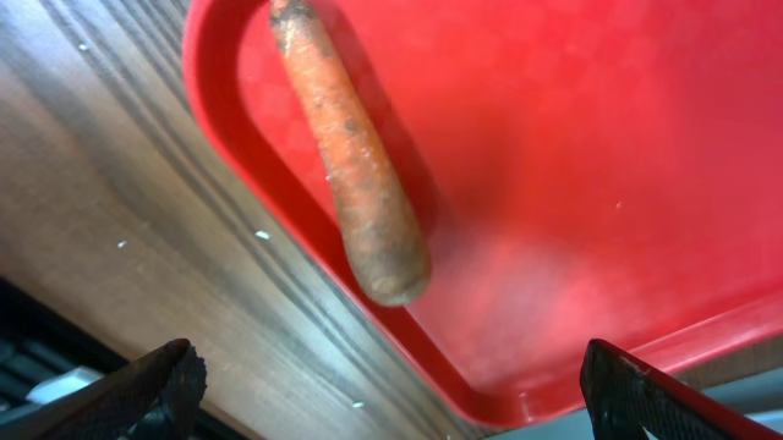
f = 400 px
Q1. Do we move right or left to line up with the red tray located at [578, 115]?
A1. Right

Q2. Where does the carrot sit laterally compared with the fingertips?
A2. Left by 0.1 inches

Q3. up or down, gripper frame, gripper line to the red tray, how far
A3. Up by 1.5 inches

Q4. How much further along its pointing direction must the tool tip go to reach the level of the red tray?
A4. About 4.1 inches

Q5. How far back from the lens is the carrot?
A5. About 6.3 inches

